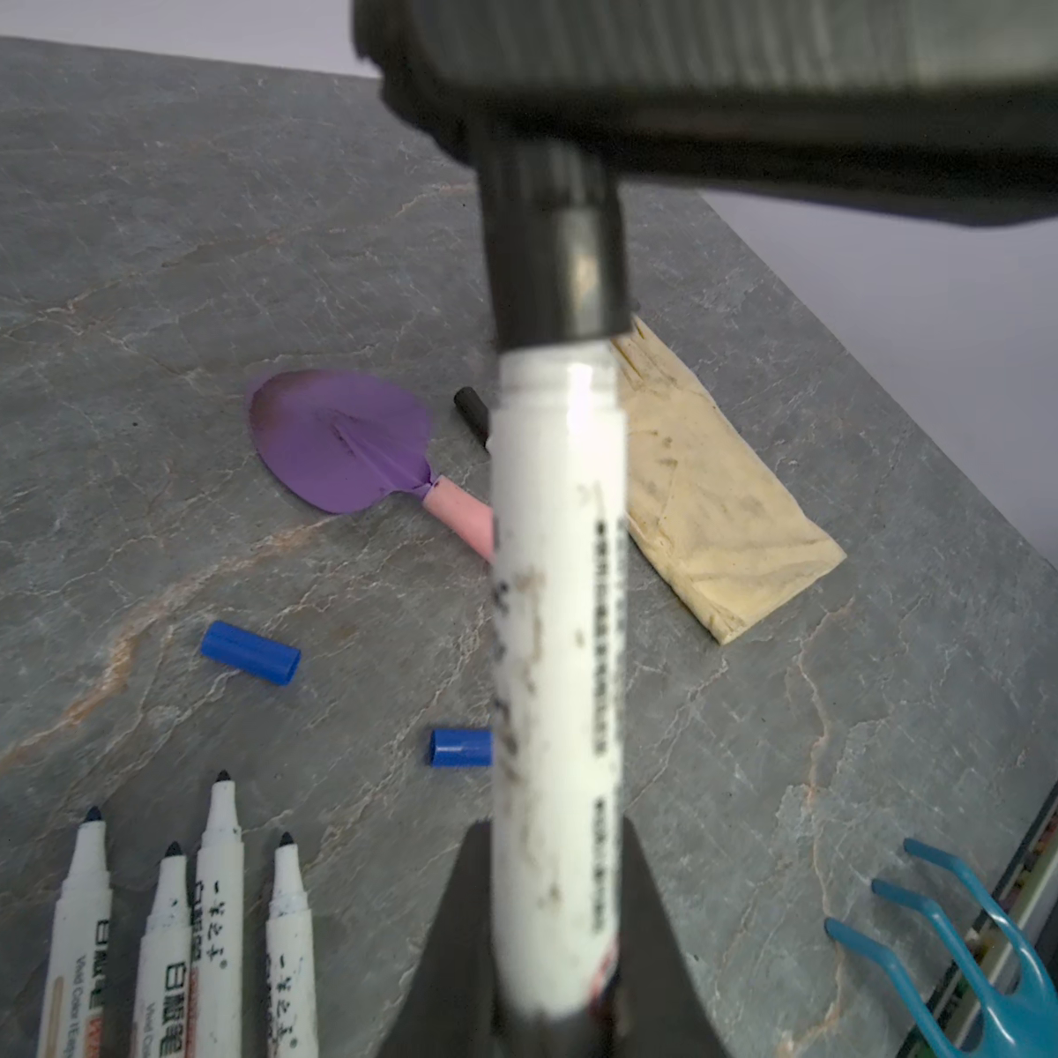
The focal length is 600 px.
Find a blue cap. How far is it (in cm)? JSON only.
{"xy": [239, 648], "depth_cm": 22.8}
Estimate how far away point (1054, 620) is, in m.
0.438
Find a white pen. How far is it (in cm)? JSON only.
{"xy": [75, 982], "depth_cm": 16.5}
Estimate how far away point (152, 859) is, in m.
0.194
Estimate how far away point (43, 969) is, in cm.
17.3
